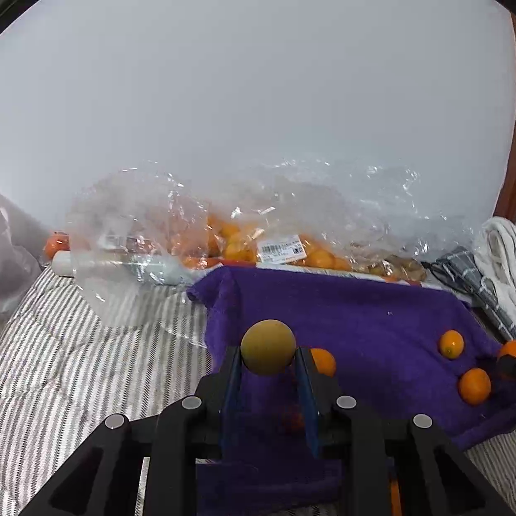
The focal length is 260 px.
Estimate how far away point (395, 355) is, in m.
0.233
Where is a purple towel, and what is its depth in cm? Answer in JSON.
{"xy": [363, 325], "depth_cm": 26.4}
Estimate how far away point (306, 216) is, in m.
0.329
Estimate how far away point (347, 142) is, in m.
0.339
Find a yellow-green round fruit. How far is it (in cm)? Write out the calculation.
Location: (268, 347)
Endpoints: (242, 356), (295, 338)
Apparent size = sqrt((295 - 242)^2 + (356 - 338)^2) = 56 px
Physical size ≈ 2.5 cm
Depth = focal length * physical size / apparent size = 260 * 2.5 / 56 = 11.6 cm
